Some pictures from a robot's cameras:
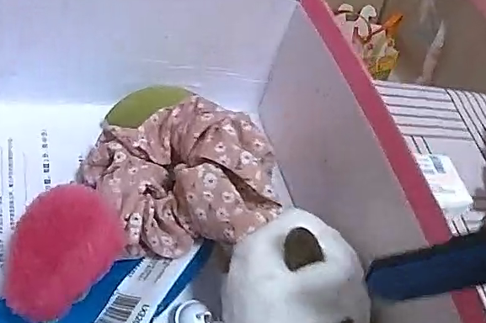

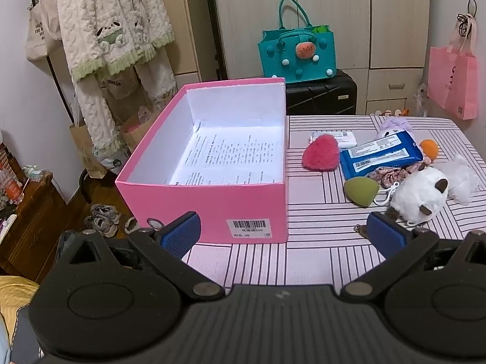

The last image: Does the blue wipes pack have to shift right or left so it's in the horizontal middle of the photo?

left

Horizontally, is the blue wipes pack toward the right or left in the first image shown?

left

